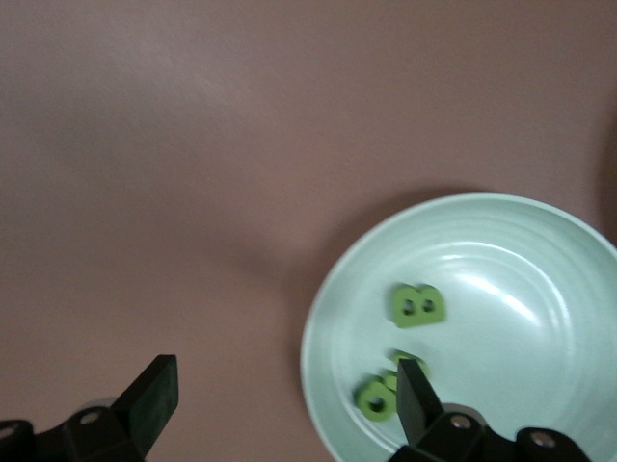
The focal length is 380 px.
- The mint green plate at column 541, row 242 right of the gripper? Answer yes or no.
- Yes
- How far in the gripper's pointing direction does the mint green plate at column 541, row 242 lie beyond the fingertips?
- 5.3 cm
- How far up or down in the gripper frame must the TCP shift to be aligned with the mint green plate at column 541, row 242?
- 5.4 cm up
